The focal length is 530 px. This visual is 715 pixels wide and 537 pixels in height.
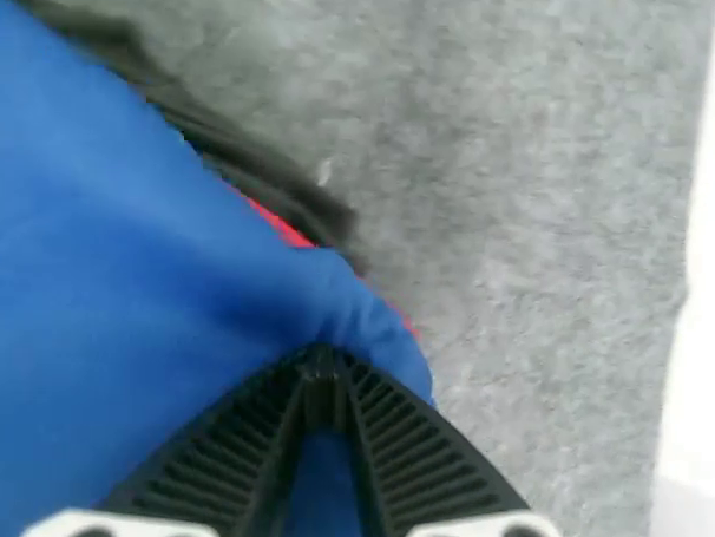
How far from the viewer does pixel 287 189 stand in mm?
166

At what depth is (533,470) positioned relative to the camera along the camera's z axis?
233 mm

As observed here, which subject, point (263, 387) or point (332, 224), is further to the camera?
point (332, 224)

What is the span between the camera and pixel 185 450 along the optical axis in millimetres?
92

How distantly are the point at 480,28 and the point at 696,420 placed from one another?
0.764 ft

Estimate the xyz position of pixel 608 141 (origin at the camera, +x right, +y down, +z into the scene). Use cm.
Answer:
(10.8, -5.5, 22.9)

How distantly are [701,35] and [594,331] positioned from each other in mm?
147

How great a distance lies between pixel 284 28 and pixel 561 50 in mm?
114

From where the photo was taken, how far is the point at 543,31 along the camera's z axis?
0.21m

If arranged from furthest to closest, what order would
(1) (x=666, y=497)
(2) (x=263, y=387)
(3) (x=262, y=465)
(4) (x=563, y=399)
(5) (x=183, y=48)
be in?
(1) (x=666, y=497) → (4) (x=563, y=399) → (5) (x=183, y=48) → (2) (x=263, y=387) → (3) (x=262, y=465)

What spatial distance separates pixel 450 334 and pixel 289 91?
106 millimetres

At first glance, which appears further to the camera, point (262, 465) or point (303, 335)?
point (303, 335)

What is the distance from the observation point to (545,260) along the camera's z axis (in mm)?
221

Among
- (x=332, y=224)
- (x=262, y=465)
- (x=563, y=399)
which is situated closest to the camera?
(x=262, y=465)

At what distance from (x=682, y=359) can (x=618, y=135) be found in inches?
4.85

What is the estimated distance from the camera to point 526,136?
0.687ft

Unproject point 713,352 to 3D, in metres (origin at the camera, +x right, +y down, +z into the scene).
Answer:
(0.189, 0.045, 0.281)

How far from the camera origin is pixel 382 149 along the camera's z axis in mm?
183

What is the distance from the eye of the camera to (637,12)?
0.744 feet

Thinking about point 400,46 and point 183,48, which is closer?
point 183,48

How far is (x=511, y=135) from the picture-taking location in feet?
0.68

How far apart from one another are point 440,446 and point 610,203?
17.9cm

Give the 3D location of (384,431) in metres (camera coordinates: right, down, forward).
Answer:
(0.005, 0.031, 0.101)
